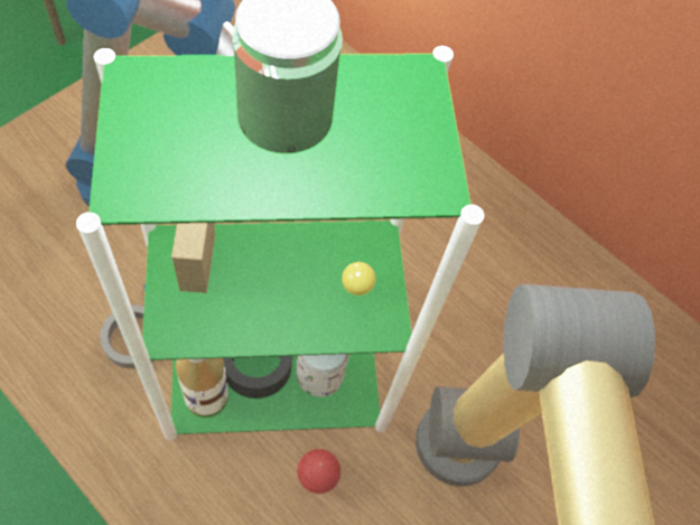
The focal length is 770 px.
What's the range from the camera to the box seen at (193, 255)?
It's roughly 0.858 metres from the lens.
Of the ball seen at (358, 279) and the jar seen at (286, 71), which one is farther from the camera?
Farther: the ball
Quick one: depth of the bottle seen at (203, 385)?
It's about 1.044 metres away.
